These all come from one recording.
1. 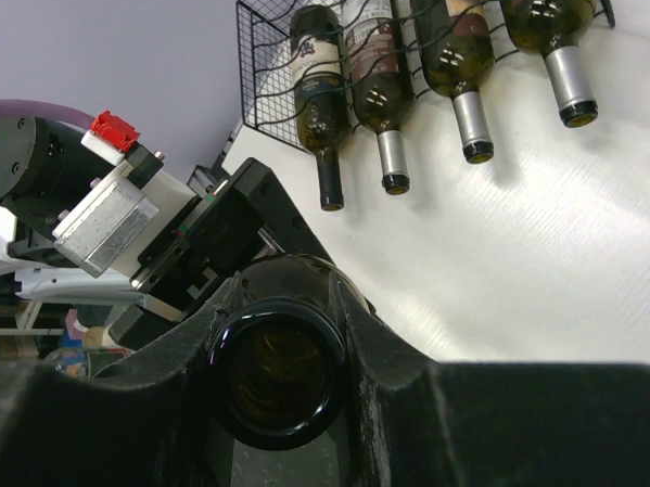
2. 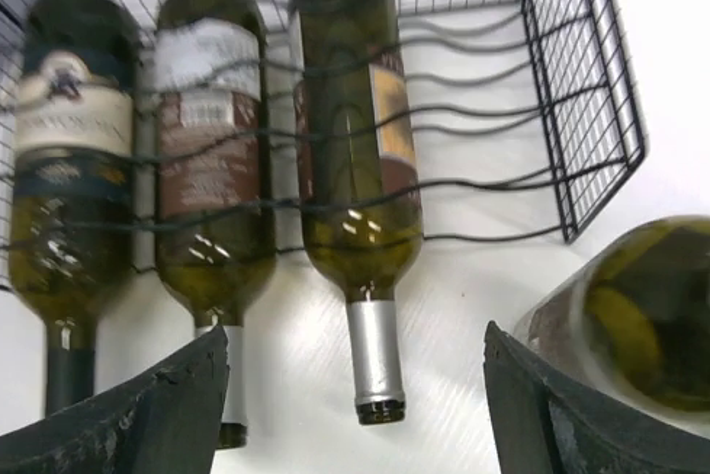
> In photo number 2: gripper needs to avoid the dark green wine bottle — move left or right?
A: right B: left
A
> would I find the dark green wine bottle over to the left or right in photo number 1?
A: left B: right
B
